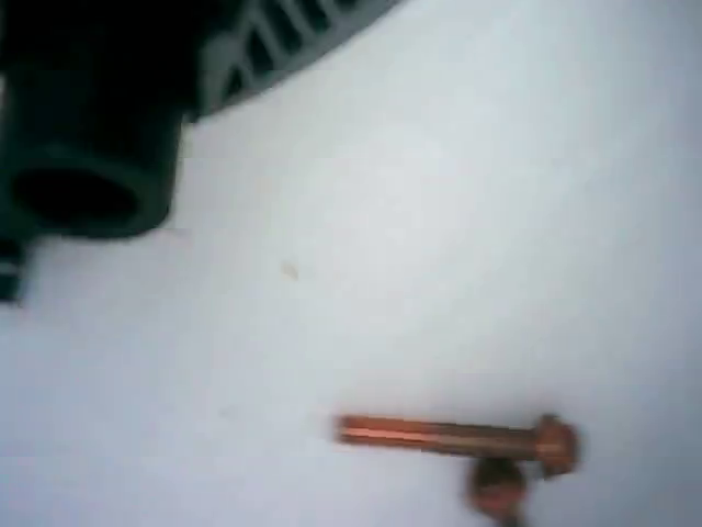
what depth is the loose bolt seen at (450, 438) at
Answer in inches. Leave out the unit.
9.8
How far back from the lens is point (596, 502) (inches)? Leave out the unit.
9.2
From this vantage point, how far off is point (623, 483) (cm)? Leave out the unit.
23.6
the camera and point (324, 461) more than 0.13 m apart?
yep
